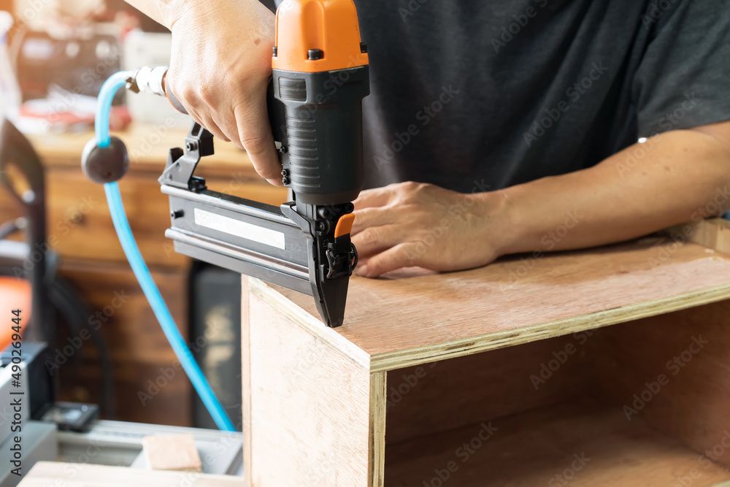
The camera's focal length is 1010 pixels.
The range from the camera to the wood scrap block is 129cm.
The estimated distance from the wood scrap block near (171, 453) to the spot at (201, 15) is 57cm.
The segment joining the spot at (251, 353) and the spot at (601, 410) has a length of 56cm.
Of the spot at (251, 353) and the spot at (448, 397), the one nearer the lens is the spot at (251, 353).
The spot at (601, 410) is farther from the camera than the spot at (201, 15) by 43cm.
